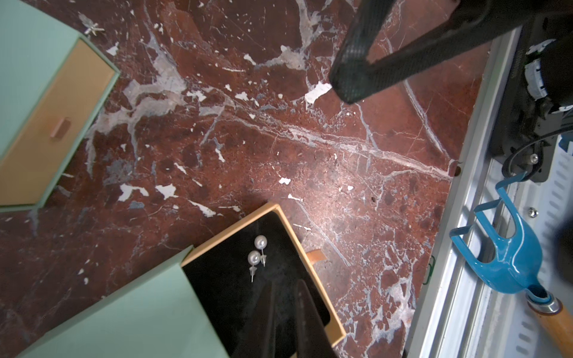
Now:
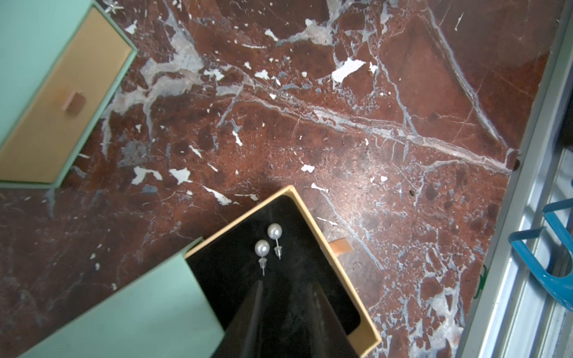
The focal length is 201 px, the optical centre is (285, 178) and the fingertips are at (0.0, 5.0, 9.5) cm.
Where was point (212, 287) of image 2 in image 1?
[203, 291]
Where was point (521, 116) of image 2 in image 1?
[460, 132]
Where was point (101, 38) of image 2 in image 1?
[86, 65]
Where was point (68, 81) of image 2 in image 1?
[56, 110]
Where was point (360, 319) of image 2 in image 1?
[329, 314]
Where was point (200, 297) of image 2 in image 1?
[194, 300]
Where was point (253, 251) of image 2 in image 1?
[244, 260]
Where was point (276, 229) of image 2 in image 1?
[262, 240]
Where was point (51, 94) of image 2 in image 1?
[39, 123]
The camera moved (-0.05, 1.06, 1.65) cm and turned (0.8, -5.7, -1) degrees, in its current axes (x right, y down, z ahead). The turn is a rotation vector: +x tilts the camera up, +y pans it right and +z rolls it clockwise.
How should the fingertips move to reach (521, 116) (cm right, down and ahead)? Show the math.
Match in image 1: (460, 132)
Lens distortion: small
Corrected for the turn = (460, 132) rotated by (-0.8, 5.7, 1) degrees = (499, 134)
Shift in x = 499 - 521 = -22 px
Pixels from centre = 499 - 285 = 214 px
Depth = (focal length · move right - pixels from centre · move ahead) / shift = (201 · (-0.05) - 214 · 1.65) / (-22) = (-10.05 - 353.1) / (-22) = -363.15 / (-22) = 16.5 cm
Right of the camera ≈ 19.5 cm
Down from the camera ≈ -4.8 cm
From the fingertips = (right, down, depth) - fingertips = (19.5, -4.8, 16.5) - (0.0, 5.0, 9.5) = (19.5, -9.8, 7.0) cm
Between the fingers? no
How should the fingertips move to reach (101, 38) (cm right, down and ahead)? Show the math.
Match in image 1: (86, 65)
Lens distortion: small
Corrected for the turn = (86, 65) rotated by (-0.8, 5.7, 1) degrees = (125, 75)
Shift in y = 75 - 38 = 37 px
Pixels from centre = 75 - 178 = -103 px
Depth = (focal length · move down - pixels from centre · move ahead) / shift = (201 · 1.06 - (-103) · 1.65) / 37 = (213.06 - (-169.95)) / 37 = 383.01 / 37 = 10.4 cm
Right of the camera ≈ -9.6 cm
Down from the camera ≈ -6.8 cm
From the fingertips = (right, down, depth) - fingertips = (-9.6, -6.8, 10.4) - (0.0, 5.0, 9.5) = (-9.6, -11.8, 0.9) cm
Between the fingers? no
